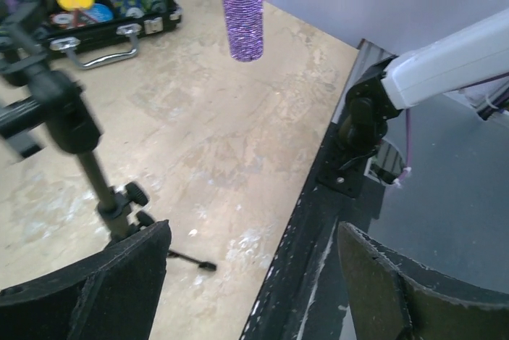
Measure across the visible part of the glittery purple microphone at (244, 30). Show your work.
Real size ≈ 3.5 cm
Opposite edges: (227, 30), (262, 30)
Size in pixels = 262 - 227 = 35 px
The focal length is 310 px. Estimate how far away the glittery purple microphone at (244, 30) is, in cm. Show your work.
Depth = focal length * real size / size in pixels = 310 * 3.5 / 35 = 31.0 cm
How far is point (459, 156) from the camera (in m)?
0.590
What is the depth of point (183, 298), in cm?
36.2
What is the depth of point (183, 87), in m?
0.506
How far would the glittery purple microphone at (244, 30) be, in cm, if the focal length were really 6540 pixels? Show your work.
Depth = focal length * real size / size in pixels = 6540 * 3.5 / 35 = 654.0 cm
